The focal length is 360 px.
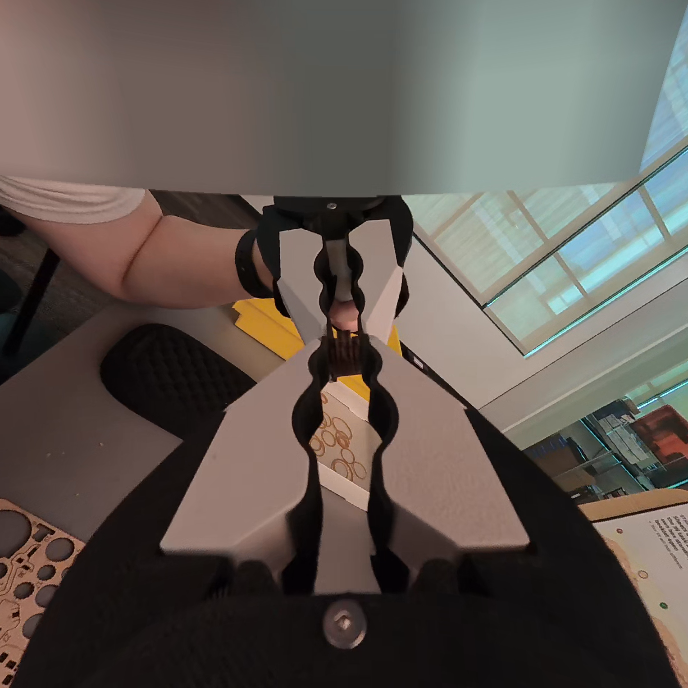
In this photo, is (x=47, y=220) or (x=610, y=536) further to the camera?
(x=610, y=536)

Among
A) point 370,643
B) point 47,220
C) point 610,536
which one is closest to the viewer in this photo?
point 370,643

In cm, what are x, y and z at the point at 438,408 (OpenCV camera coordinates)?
(2.5, 1.7, 9.4)

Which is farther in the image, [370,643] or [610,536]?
[610,536]

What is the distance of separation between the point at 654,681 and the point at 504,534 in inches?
0.95

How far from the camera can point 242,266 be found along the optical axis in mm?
348

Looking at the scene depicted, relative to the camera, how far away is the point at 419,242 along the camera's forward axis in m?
2.942

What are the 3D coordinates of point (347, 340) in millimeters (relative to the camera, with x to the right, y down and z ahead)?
(2, -1, 152)

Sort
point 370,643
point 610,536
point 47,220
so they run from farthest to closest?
point 610,536 → point 47,220 → point 370,643

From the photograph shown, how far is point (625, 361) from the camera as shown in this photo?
2911mm

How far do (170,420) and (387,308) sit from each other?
0.922ft

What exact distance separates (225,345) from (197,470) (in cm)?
45.6

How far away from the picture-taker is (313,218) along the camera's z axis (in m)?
0.223

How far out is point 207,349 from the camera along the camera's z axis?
45.3cm

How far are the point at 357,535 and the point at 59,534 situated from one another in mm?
318

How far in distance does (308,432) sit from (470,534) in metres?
0.054

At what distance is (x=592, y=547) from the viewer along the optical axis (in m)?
0.060

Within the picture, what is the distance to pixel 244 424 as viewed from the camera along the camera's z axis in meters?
0.090

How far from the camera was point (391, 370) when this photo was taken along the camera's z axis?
0.111 metres

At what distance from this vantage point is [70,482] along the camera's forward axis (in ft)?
0.913

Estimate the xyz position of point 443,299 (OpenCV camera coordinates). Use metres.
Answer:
(0.861, -0.378, 3.160)

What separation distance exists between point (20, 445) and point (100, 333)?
0.471 feet

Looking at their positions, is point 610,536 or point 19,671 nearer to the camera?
point 19,671
